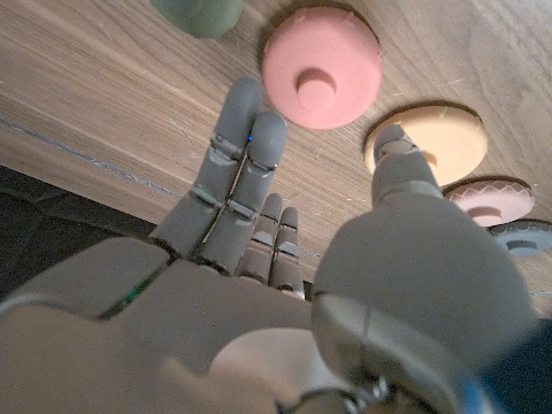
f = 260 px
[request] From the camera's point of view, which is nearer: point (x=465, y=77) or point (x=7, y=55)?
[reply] point (x=465, y=77)
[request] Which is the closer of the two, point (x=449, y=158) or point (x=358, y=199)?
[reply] point (x=449, y=158)
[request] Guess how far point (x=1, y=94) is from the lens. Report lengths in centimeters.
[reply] 31.6
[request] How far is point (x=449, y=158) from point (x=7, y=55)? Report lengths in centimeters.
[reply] 42.1
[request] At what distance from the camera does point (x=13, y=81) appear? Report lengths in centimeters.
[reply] 28.7
